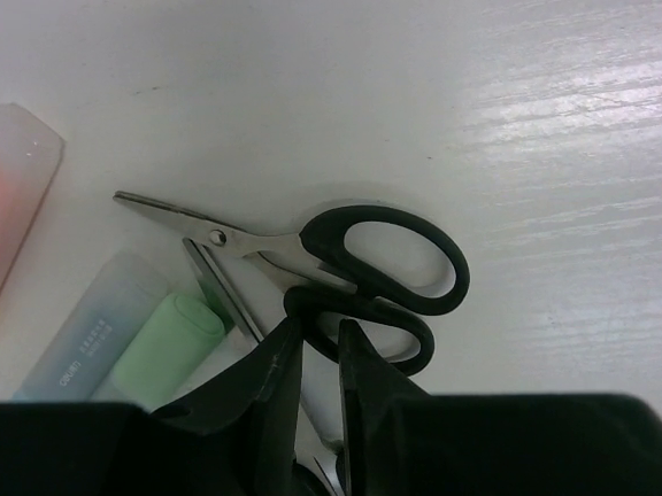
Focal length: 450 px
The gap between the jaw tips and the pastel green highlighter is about 45 mm.
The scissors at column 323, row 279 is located 16 mm from the end effector's fingertips.
